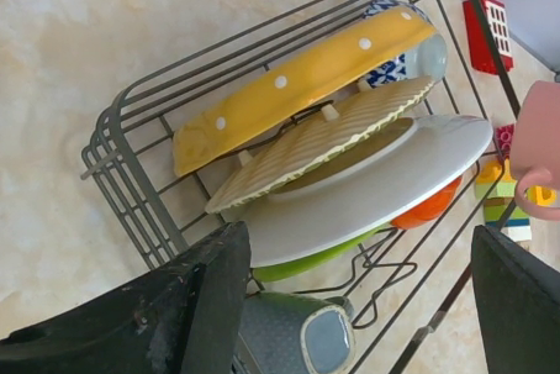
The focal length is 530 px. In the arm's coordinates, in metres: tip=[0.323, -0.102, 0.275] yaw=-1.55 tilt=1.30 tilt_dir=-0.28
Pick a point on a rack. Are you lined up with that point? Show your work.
Rack: pixel (157, 200)
Going straight down, the gripper lands at: (48, 288)
Error right in the picture ≈ 0.008 m
Error up in the picture ≈ 0.036 m
Picture right, in the arm's axes = (cos(yaw), sin(yaw)) = (cos(-1.55), sin(-1.55)) = (0.021, -1.000)
Picture up, in the arm's axes = (-sin(yaw), cos(yaw)) = (1.000, 0.021)
Move = error right * picture right + error up * picture up = 0.008 * (0.021, -1.000) + 0.036 * (1.000, 0.021) = (0.036, -0.007) m
Target = tip + move = (0.323, -0.102) + (0.036, -0.007) = (0.359, -0.109) m
Length of the move = sqrt(0.036^2 + (-0.007)^2) = 0.037 m
Lined up (within 0.02 m)? 0.037 >= 0.02, so no
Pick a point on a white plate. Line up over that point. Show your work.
White plate: pixel (327, 210)
Going straight down, the gripper lands at: (48, 288)
Error right in the picture ≈ 0.091 m
Error up in the picture ≈ 0.040 m
Picture right, in the arm's axes = (cos(yaw), sin(yaw)) = (cos(-1.55), sin(-1.55)) = (0.021, -1.000)
Picture up, in the arm's axes = (-sin(yaw), cos(yaw)) = (1.000, 0.021)
Move = error right * picture right + error up * picture up = 0.091 * (0.021, -1.000) + 0.040 * (1.000, 0.021) = (0.042, -0.090) m
Target = tip + move = (0.323, -0.102) + (0.042, -0.090) = (0.365, -0.192) m
Length of the move = sqrt(0.042^2 + (-0.090)^2) = 0.099 m
Lined up before the move (within 0.02 m)? 0.099 >= 0.02, so no
